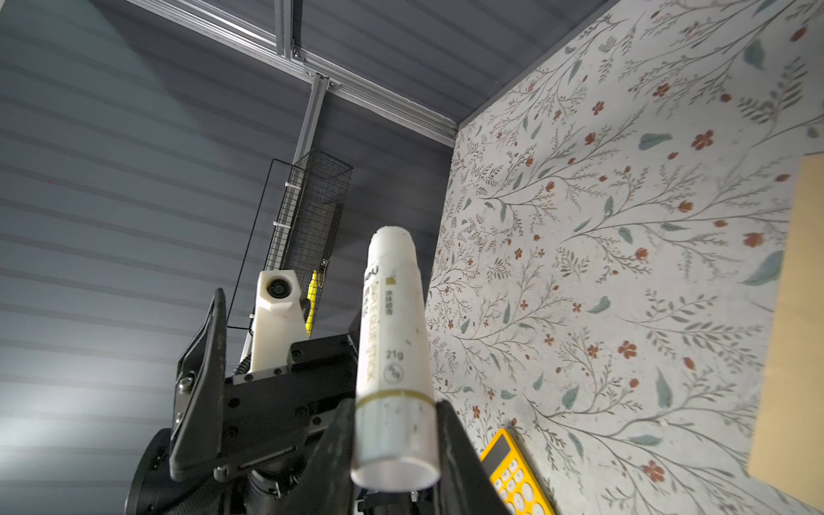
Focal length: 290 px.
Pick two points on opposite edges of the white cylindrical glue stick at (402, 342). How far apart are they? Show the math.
Physical size ≈ 9.0 cm
Edge pixels: (394, 491), (409, 235)
Apparent size = √((409 − 394)² + (491 − 235)²) = 256 px
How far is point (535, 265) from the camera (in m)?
0.426
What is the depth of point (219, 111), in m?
0.639
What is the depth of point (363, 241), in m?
0.749
